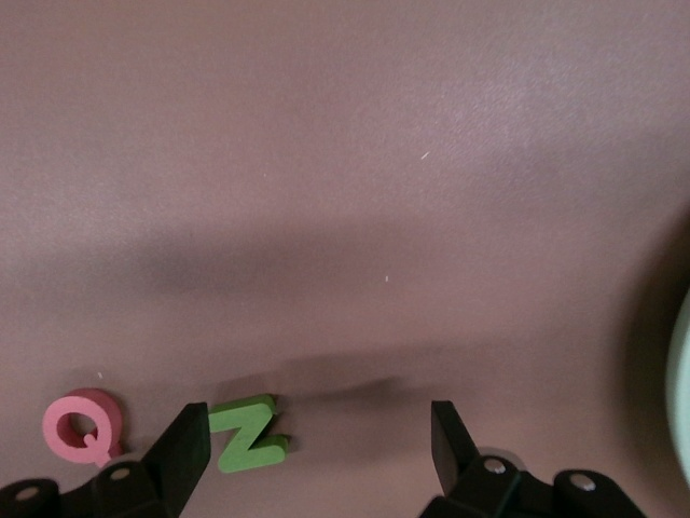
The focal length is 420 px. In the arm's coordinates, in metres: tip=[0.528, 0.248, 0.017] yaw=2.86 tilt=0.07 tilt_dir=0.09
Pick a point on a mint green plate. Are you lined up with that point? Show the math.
Mint green plate: pixel (674, 382)
Going straight down, the gripper lands at: (325, 388)
Offset right in the picture ≈ 0.130 m
Offset up in the picture ≈ 0.016 m
Picture right, in the arm's axes = (cos(yaw), sin(yaw)) = (cos(2.86), sin(2.86)) = (-0.961, 0.278)
Picture up, in the arm's axes = (-sin(yaw), cos(yaw)) = (-0.278, -0.961)
Move = offset right · picture right + offset up · picture up = 0.130 · (-0.961, 0.278) + 0.016 · (-0.278, -0.961) = (-0.129, 0.021) m
Goal = tip + move = (0.528, 0.248) + (-0.129, 0.021) = (0.399, 0.269) m
Length of the move = √((-0.129)² + 0.021²) = 0.131 m
Lined up (within 0.02 m)? 0.131 ≥ 0.02, so no
